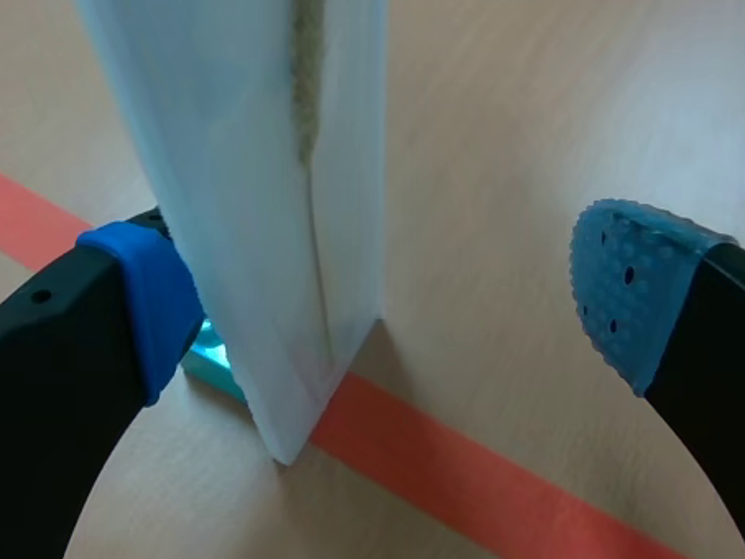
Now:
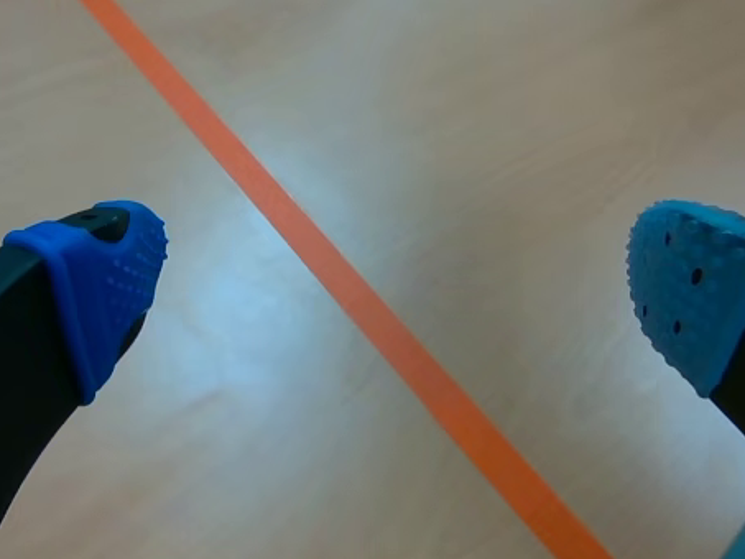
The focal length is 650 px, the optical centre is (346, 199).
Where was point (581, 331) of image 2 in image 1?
hidden
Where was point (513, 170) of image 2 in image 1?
[491, 47]
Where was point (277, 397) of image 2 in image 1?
out of view
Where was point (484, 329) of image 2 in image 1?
[581, 363]
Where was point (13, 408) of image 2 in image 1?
on the gripper
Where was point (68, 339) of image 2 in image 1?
on the gripper
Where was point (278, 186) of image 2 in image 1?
hidden
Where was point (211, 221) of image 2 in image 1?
out of view
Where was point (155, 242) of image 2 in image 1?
on the gripper
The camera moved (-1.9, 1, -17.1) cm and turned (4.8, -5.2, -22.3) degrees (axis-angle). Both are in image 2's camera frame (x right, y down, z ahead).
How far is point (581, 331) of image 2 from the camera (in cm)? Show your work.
Same point in image 1: hidden, so can't triangulate
Depth ≈ 32.7 cm
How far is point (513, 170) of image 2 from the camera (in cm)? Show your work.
Same point in image 1: (491, 47)
Lens distortion: small
Without the rotation = (491, 47) rotated by (-4.8, 5.2, 22.3) degrees = (588, 177)
Parallax in x = 588 - 513 = 75 px
Pixels from centre = 588 - 346 = 242 px
Depth = (focal length * move right - pixels from centre * move ahead) / parallax = (650 * (-1.9) - 242 * (-17.1)) / 75 = (-1235 - (-4138.2)) / 75 = 2903.2 / 75 = 38.7 cm
